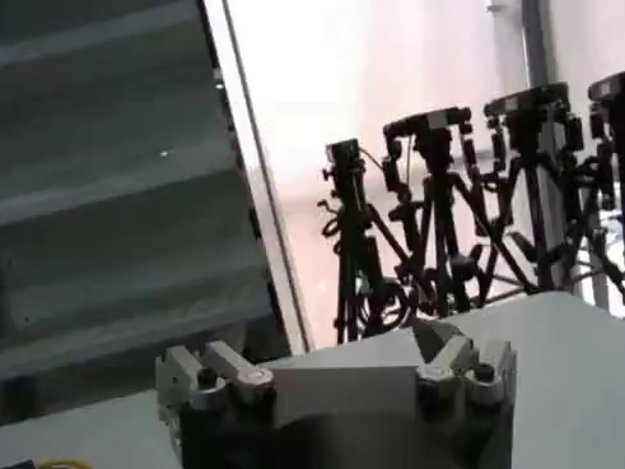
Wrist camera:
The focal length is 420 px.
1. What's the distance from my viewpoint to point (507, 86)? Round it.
About 166 cm
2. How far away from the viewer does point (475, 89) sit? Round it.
About 164 cm
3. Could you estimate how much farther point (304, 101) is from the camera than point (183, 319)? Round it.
About 54 cm
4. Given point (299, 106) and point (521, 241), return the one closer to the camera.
Point (521, 241)
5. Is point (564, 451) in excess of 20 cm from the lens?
Yes
